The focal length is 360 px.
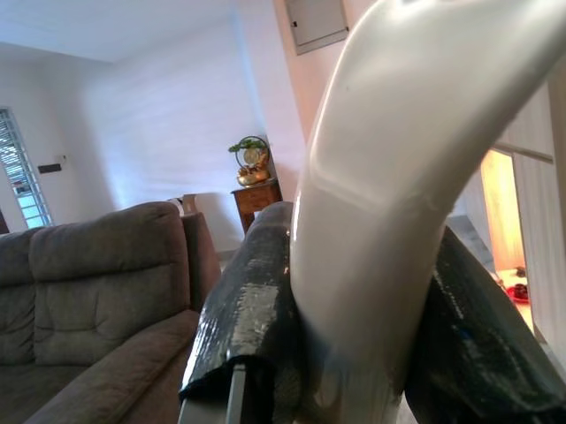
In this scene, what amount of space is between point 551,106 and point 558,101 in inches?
2.22

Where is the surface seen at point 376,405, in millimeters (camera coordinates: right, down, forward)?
(18, 37, 67)

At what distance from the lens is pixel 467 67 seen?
63 millimetres

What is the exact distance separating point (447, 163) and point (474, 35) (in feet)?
0.074

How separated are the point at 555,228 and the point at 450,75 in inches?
47.60

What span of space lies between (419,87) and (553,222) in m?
1.228

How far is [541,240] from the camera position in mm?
1167

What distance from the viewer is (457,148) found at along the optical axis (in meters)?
0.067

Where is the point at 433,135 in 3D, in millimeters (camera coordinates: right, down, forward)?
(28, -14, 67)

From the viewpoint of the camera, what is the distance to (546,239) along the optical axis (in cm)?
111.3

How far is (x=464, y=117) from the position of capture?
0.212 ft

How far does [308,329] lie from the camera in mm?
63

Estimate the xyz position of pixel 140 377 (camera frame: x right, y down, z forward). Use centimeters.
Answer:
(-37.4, 44.6, 95.1)

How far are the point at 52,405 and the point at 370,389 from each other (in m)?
1.117

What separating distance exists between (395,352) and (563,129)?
1079mm

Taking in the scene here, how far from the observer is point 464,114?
64 millimetres

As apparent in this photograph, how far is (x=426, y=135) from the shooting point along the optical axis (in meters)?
0.067

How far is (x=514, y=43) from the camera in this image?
6.0 cm
